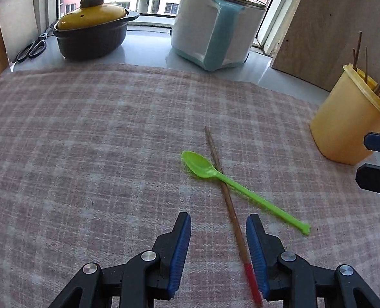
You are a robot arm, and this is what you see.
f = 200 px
The camera sees the panel at pixel (346, 23) at a depth of 0.299 m.
By my estimate, the brown chopstick at pixel (227, 204) is 0.199 m from the camera.
As the crow flies, the green plastic spoon at pixel (217, 174) to the pink checked cloth at pixel (88, 159) is 0.147 m.
The camera's distance to the yellow cup at pixel (355, 120) comes out to 0.202 m.
The distance between the lens and the green plastic spoon at pixel (217, 174) is 0.213 m.
Seen from the camera, the pink checked cloth at pixel (88, 159) lies at a depth of 0.204 m.
From the viewpoint of this photo, point (115, 149) is 0.217 m away.
Of point (250, 90) and point (343, 305), the one nearer the lens is point (343, 305).
